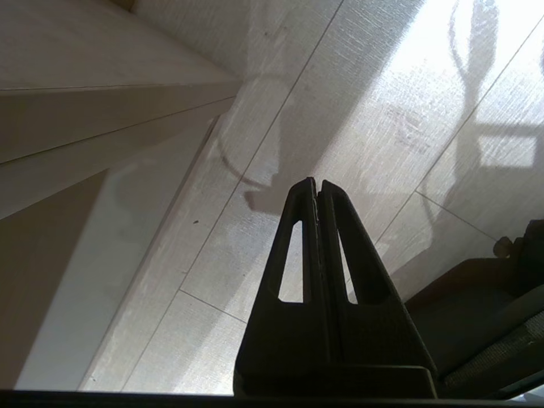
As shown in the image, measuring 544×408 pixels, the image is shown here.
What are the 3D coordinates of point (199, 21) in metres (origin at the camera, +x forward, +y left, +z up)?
(0.409, 0.080, 0.202)

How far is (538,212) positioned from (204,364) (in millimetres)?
525

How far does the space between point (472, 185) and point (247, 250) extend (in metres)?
0.304

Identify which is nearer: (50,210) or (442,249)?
(50,210)

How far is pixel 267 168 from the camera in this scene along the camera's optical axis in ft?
1.516

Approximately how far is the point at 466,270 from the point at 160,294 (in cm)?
43.1

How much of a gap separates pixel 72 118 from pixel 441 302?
1.679 feet

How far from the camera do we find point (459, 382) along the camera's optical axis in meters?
0.311

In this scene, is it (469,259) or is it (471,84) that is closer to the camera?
(471,84)

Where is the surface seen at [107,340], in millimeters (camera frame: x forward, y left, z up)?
(568, 252, -210)

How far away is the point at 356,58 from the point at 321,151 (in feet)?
0.367

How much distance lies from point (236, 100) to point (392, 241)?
0.891 ft

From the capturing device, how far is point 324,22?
1.321 feet

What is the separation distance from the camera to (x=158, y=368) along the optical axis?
22.88 inches

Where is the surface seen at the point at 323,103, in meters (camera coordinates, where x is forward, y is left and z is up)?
(0.433, -0.061, 0.119)

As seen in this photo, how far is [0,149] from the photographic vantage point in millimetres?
80

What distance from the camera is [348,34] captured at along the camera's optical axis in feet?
1.332

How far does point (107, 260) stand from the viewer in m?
0.433

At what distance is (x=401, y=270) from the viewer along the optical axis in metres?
0.502

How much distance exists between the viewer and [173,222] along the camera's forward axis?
49.4cm

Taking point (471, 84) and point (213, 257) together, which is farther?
point (213, 257)
